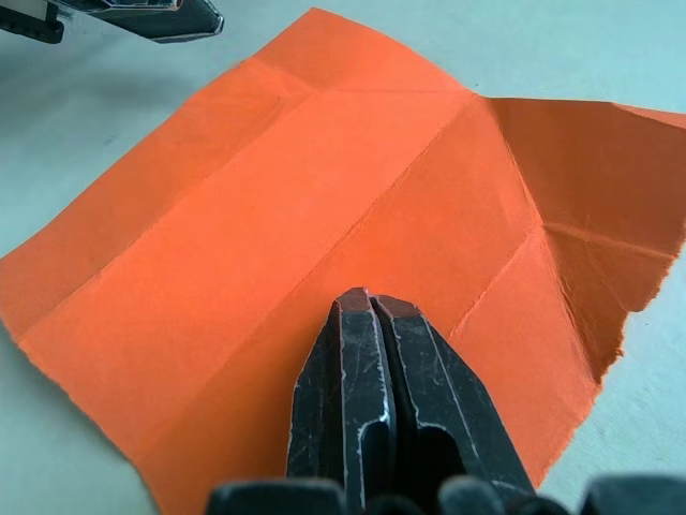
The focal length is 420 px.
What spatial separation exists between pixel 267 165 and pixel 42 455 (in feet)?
0.33

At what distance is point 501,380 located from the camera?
9.5cm

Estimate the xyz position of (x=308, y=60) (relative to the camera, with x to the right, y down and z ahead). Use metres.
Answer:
(-0.014, -0.077, 0.166)

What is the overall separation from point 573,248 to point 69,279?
0.466 feet

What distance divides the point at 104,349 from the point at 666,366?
0.451 feet

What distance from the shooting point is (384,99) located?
0.15 m

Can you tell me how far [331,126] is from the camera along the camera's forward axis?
0.477 feet

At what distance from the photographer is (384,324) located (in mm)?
77

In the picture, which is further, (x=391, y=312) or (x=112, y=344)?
(x=112, y=344)

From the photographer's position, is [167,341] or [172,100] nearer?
[167,341]

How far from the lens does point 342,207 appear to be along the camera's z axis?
0.412 ft

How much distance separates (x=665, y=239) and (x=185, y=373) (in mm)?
118

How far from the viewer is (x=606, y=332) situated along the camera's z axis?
9.8 cm

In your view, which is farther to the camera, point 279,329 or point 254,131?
point 254,131

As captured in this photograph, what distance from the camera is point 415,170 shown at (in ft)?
0.43

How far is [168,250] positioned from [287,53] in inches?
3.84

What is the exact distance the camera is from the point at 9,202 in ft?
0.49

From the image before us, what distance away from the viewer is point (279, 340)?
10.6 cm

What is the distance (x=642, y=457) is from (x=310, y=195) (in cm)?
10.5

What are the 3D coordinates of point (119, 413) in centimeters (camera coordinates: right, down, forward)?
(-5.4, 3.8, 10.0)

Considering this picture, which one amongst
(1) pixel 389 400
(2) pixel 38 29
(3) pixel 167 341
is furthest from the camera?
(2) pixel 38 29

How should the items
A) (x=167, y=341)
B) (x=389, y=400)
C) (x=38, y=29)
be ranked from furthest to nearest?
(x=38, y=29) → (x=167, y=341) → (x=389, y=400)

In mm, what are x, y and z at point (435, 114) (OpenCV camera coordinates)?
(32, -48, 144)
